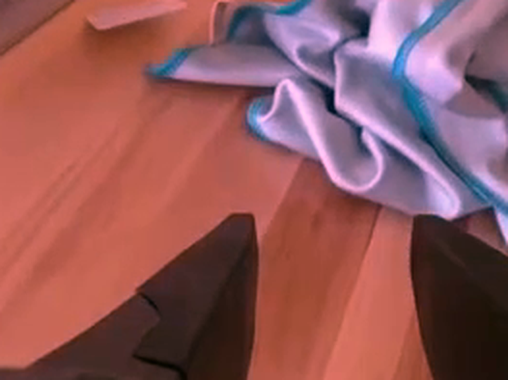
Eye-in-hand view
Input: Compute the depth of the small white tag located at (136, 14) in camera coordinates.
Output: 13.1 inches
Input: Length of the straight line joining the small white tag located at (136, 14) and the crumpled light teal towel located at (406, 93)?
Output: 5.9 inches
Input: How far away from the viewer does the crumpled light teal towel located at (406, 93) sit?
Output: 11.6 inches
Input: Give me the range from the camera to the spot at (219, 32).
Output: 12.9 inches
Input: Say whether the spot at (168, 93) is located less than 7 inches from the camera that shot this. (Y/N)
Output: N
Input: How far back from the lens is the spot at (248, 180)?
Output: 11.4 inches
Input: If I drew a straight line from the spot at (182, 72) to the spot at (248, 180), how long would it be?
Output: 2.7 inches
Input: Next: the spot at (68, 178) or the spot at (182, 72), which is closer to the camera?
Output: The spot at (68, 178)
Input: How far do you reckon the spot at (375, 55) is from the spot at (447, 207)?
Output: 3.2 inches
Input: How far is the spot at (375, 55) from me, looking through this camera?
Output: 11.7 inches
